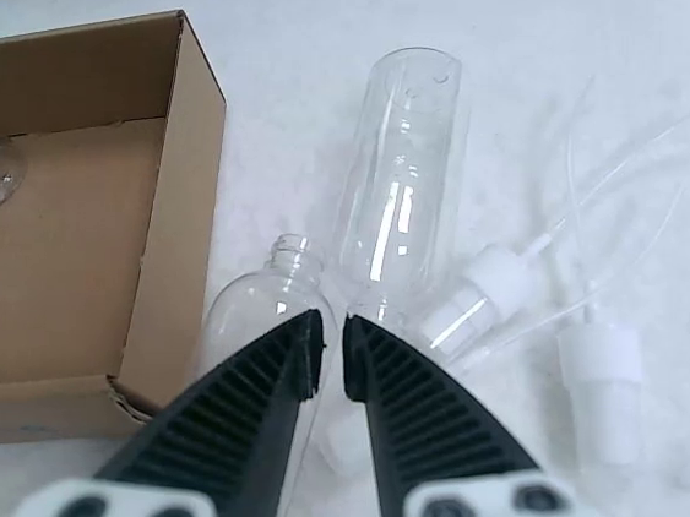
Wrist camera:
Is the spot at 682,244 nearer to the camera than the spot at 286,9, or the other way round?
The spot at 682,244.
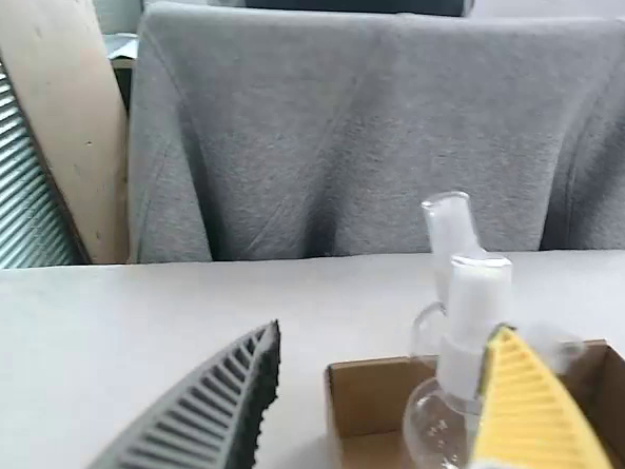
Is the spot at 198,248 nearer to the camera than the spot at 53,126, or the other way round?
The spot at 198,248.
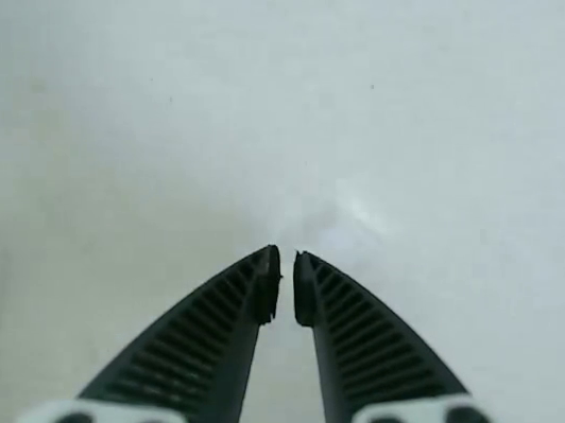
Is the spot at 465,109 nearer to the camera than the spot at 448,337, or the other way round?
The spot at 465,109.
